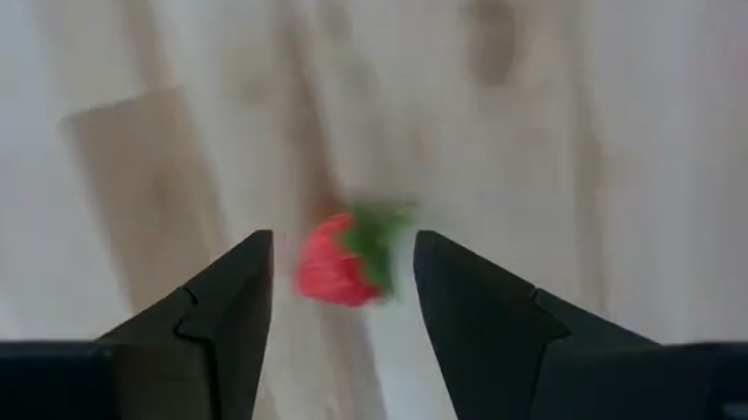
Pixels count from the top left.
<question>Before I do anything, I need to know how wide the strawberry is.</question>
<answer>Roughly 3.3 cm.</answer>
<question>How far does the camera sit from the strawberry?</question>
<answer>Roughly 15.4 cm.</answer>
